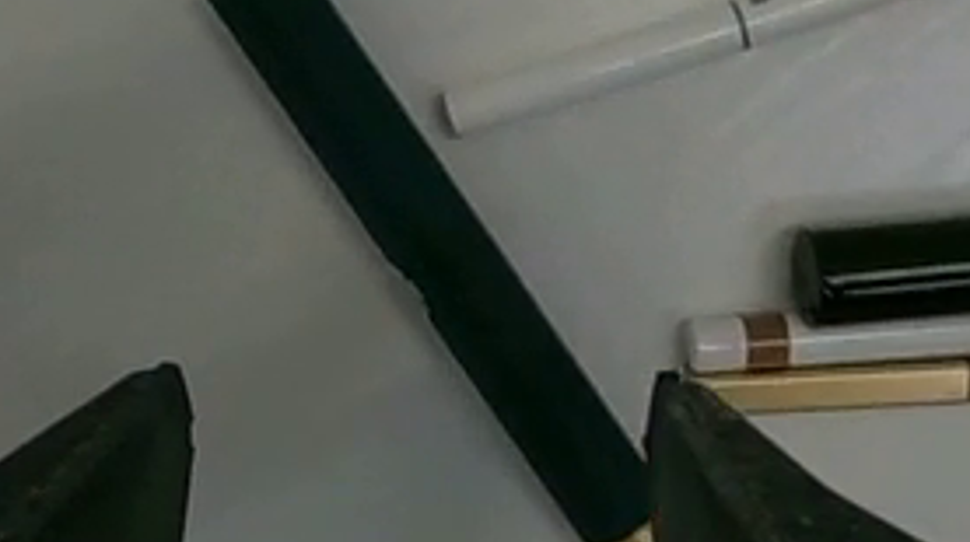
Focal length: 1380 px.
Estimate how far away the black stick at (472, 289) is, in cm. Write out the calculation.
True span ~ 1.3 cm
Opposite edges: (429, 319), (510, 264)
Span in the image = sqrt((510 - 429)**2 + (319 - 264)**2) = 98 px
Depth = focal length * true span / span in the image = 1380 * 1.3 / 98 = 18.3 cm
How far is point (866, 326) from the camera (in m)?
0.191
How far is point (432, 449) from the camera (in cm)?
19.7
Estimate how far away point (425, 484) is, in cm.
19.9
